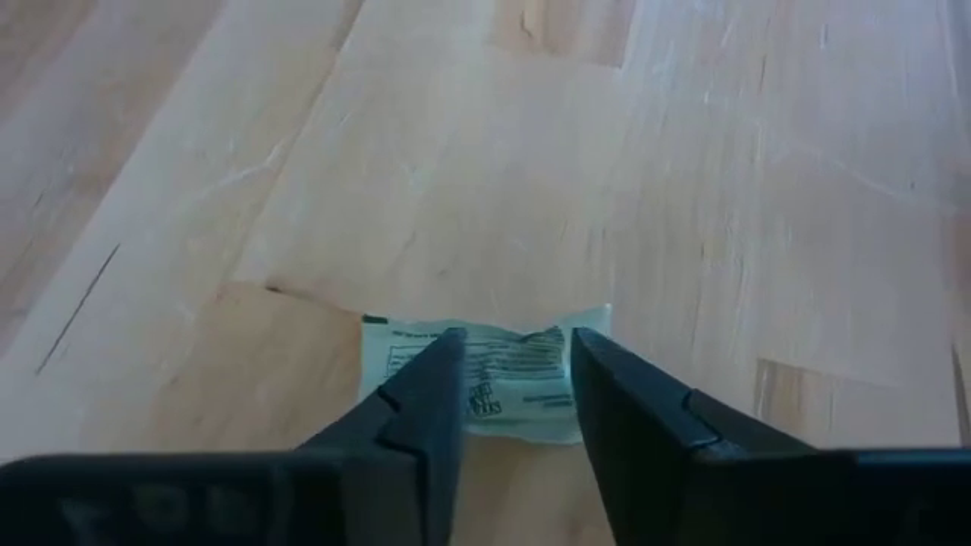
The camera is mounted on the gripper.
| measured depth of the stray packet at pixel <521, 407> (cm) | 10.4 |
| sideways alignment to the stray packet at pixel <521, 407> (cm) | left 0.2 |
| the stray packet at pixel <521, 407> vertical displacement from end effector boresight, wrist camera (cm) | down 0.8 |
